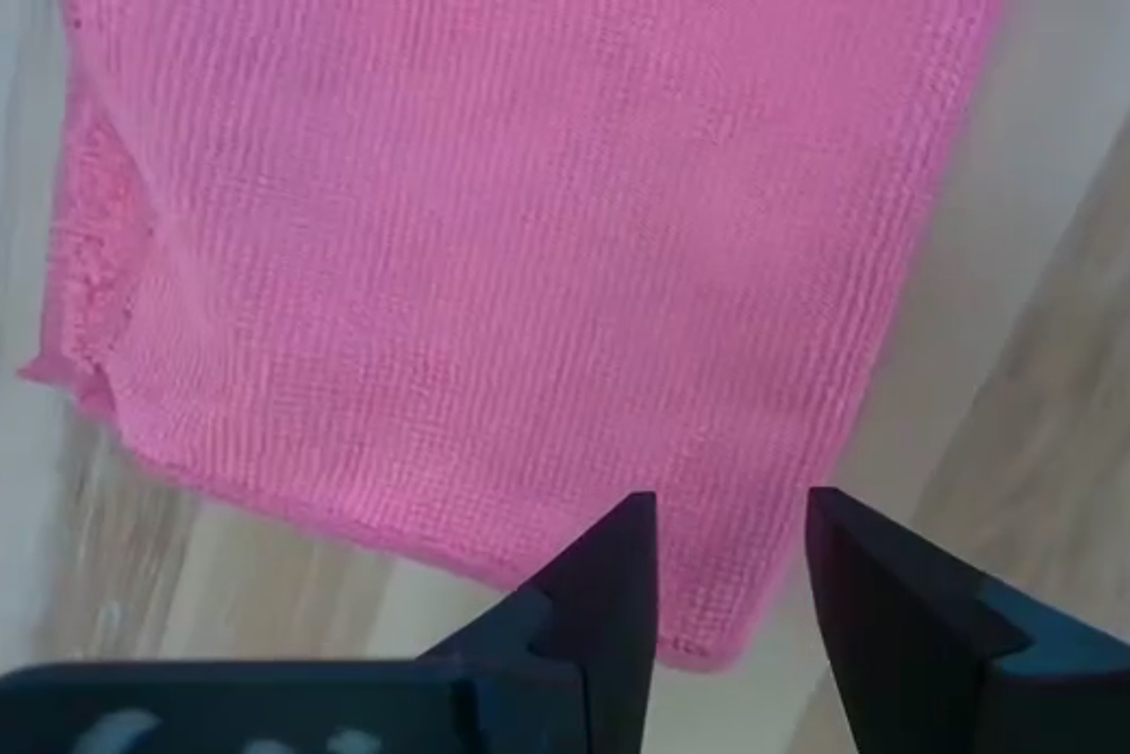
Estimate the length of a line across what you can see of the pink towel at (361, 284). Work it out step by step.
True size ≈ 16.0 cm
Edges: (54, 253), (882, 338)
Size in pixels = √((882 − 54)² + (338 − 253)²) = 832 px
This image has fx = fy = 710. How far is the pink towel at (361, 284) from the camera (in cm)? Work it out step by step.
Depth = focal length × true size ÷ size in pixels = 710 × 16.0 ÷ 832 = 13.7 cm
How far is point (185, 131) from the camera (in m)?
0.126
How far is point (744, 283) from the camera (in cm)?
12.3
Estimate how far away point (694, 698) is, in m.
0.143
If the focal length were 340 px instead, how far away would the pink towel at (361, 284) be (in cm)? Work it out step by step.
Depth = focal length × true size ÷ size in pixels = 340 × 16.0 ÷ 832 = 6.5 cm
